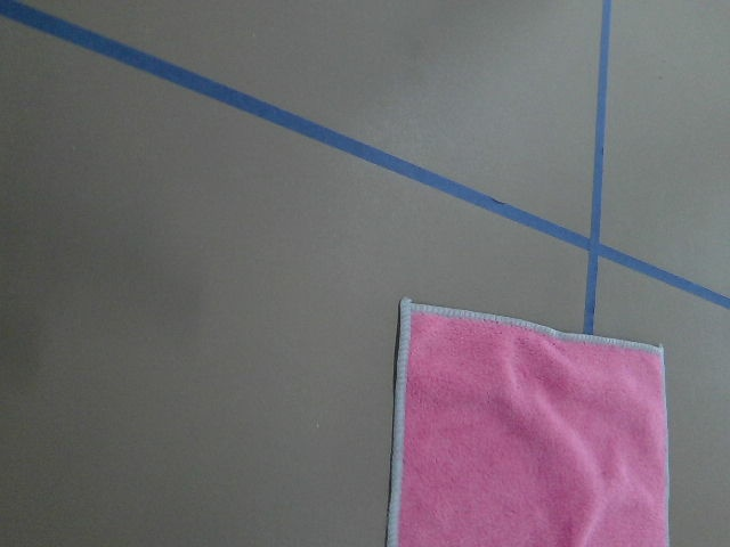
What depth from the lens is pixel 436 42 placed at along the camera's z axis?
364 millimetres

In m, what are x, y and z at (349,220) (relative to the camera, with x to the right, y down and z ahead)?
(-0.009, -0.033, 0.313)

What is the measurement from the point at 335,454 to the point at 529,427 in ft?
0.434

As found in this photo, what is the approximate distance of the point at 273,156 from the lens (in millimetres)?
297

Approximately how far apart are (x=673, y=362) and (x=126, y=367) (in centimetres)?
40.6

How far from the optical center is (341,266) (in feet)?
1.008

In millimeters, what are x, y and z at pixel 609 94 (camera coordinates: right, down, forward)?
(204, -152, 441)

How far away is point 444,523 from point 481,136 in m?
0.253

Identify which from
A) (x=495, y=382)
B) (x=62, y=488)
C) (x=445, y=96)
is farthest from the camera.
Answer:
(x=445, y=96)

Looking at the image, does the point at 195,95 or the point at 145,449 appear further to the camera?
the point at 195,95

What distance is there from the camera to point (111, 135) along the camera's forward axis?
26.0 centimetres

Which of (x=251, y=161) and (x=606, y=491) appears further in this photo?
(x=606, y=491)

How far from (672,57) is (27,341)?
0.558 metres

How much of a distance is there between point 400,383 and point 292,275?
3.57 inches

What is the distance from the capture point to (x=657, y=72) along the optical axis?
477 millimetres

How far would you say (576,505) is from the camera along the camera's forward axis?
0.346 metres

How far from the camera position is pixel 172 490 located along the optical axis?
250 millimetres

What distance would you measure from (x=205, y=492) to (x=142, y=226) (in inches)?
5.28

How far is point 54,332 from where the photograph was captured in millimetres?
238

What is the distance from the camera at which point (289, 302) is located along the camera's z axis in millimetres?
289

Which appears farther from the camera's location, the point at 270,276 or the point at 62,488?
the point at 270,276

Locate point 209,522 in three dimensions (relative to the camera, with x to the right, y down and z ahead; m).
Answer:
(-0.075, 0.119, 0.256)

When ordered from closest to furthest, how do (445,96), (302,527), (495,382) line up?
(302,527) < (495,382) < (445,96)
